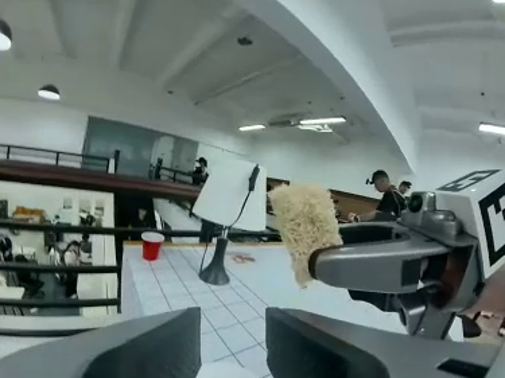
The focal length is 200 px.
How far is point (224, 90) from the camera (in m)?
5.07
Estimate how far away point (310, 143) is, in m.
6.20
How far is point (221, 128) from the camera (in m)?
7.03
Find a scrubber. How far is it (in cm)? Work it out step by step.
Position in the image: (306, 230)
Edge pixels: (282, 238), (338, 224)
Size in the image = sqrt((338 - 282)**2 + (238 - 224)**2) = 58 px
Real size ~ 4.4 cm
Depth = focal length * real size / size in the image = 200 * 4.4 / 58 = 15.2 cm
